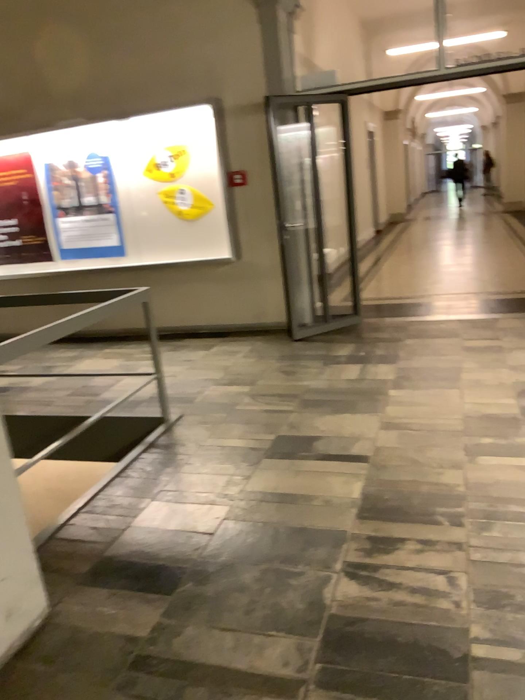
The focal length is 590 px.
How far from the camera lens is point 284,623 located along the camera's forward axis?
6.48 feet

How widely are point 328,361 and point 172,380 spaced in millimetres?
1262

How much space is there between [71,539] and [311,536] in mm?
1064

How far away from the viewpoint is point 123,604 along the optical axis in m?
2.15

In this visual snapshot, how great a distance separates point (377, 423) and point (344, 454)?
0.42 m

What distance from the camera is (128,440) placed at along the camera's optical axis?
398 cm

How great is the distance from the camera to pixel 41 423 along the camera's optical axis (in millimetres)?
4254

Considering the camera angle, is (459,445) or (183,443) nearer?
(459,445)

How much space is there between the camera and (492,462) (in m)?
2.85

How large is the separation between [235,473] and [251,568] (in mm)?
811

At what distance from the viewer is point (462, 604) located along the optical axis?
197 cm

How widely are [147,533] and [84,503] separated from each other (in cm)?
49

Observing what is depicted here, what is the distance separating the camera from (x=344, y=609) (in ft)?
6.59

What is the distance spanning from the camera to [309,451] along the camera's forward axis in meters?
3.21

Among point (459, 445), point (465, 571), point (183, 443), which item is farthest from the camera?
point (183, 443)

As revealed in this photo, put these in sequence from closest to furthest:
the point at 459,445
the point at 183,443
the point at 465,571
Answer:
the point at 465,571, the point at 459,445, the point at 183,443

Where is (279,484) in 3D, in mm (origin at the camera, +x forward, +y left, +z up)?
(2895, -76, -672)

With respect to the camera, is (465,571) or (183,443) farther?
(183,443)

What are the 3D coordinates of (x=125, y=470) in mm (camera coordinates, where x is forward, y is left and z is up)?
(3180, 748, -664)

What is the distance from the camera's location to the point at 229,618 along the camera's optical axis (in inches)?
79.8

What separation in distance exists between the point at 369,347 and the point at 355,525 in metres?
2.62

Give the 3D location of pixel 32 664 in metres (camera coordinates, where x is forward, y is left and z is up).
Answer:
(1.93, 0.76, -1.04)
